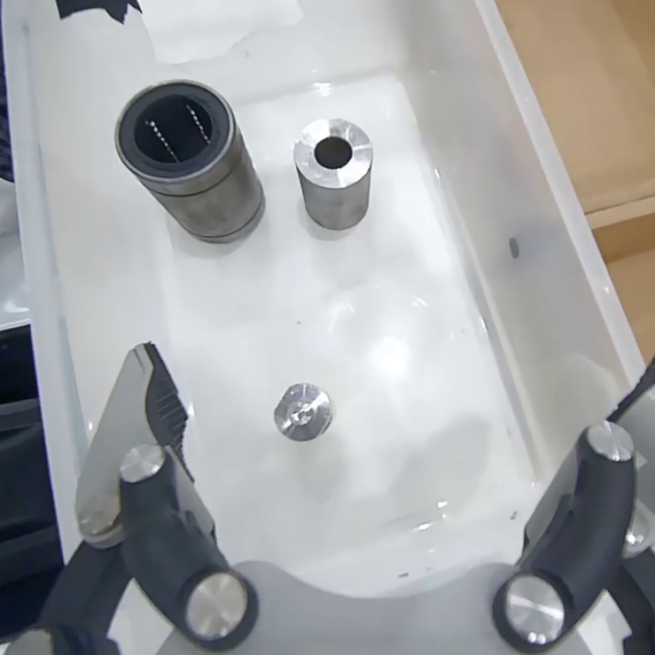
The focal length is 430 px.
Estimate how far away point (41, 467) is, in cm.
49.3
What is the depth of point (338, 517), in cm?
22.3
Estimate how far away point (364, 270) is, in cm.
24.9
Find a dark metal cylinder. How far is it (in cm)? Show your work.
Position in the image: (179, 136)
Edges: (155, 198), (236, 124)
Apparent size = √((236 - 155)² + (198 - 124)²) = 110 px
Physical size ≈ 4.9 cm
Distance = focal length × physical size / apparent size = 430 × 4.9 / 110 = 19.2 cm
